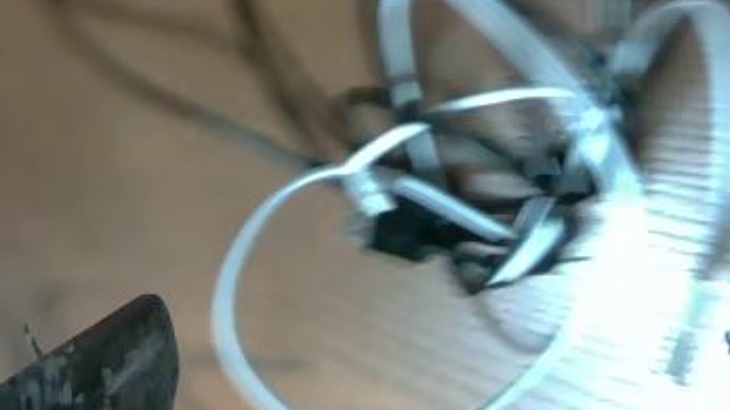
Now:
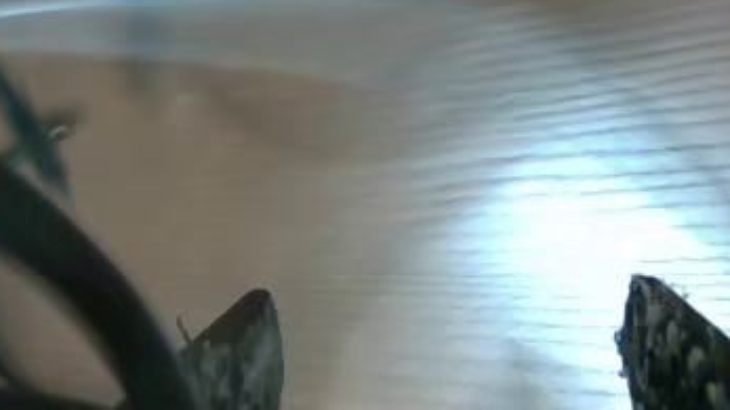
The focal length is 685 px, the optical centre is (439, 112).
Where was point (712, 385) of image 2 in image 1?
on the gripper
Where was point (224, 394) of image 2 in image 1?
on the gripper
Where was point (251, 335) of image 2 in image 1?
on the gripper
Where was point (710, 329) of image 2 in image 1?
on the gripper
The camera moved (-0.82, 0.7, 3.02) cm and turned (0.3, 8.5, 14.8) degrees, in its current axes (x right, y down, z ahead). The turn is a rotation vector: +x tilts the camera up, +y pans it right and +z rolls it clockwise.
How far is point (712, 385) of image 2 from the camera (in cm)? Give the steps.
Match in image 1: it moves with the camera, so can't triangulate
Depth by eye: about 6.9 cm
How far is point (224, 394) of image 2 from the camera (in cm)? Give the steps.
Match in image 1: it moves with the camera, so can't triangulate
Depth by eye: about 7.7 cm
